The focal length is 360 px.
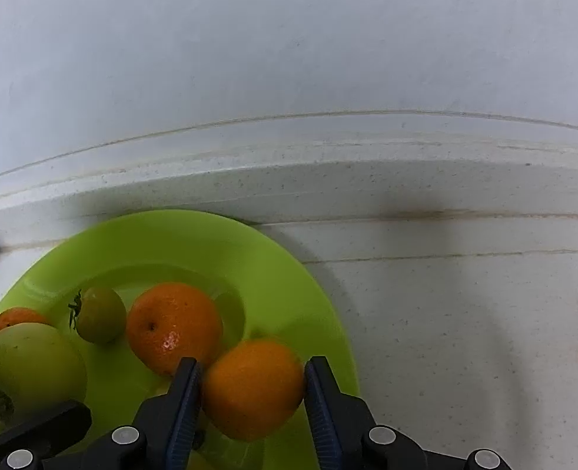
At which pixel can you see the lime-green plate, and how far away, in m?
[306, 311], 0.157 m

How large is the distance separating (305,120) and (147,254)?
0.113 meters

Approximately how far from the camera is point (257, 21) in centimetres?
13.9

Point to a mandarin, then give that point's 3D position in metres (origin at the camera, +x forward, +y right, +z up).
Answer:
(252,390), at (0.097, -0.010, -0.045)

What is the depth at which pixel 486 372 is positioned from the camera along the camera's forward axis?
0.487ft

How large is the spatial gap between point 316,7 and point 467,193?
131 mm

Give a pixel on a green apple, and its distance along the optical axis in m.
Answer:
[30, 371], 0.103 m

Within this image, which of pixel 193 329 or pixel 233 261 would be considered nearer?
pixel 193 329

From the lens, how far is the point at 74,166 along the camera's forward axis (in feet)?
0.639

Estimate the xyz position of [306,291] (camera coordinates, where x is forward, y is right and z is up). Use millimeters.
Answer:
(162, 8, -25)

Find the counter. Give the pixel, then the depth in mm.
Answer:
(512,336), 158 mm

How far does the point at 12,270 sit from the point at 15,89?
0.145 metres

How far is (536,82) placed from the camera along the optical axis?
0.491 feet

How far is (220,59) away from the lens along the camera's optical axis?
0.504 ft

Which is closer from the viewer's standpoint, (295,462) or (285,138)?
(295,462)

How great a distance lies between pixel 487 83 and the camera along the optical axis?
15.6 centimetres

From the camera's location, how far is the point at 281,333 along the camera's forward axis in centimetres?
15.5

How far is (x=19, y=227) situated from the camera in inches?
8.55

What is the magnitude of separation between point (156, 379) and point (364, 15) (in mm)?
192

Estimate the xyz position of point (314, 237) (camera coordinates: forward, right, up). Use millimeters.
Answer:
(209, 15, -1)
